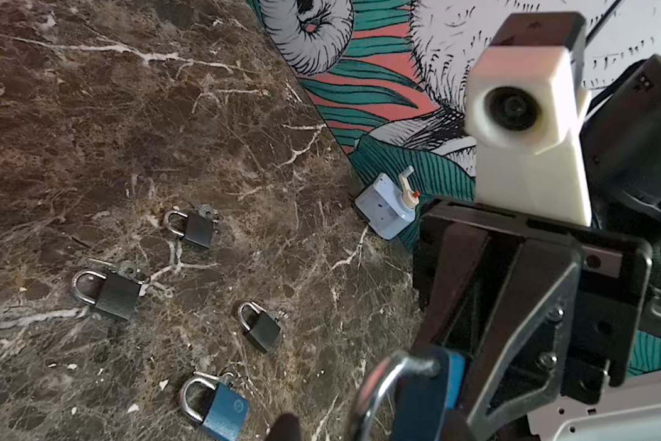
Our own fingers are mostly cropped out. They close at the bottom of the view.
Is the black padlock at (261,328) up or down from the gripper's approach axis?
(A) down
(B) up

(A) down

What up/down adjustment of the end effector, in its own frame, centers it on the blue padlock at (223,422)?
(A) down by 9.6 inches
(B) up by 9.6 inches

(A) down by 9.6 inches

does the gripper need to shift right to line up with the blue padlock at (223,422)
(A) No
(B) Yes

(A) No

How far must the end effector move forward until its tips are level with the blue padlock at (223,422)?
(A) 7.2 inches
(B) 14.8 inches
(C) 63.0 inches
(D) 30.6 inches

(A) 7.2 inches

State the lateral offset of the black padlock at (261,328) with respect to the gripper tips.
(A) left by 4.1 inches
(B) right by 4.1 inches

(A) left by 4.1 inches

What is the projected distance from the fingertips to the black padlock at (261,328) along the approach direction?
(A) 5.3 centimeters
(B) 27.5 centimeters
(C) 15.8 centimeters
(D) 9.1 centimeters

(B) 27.5 centimeters

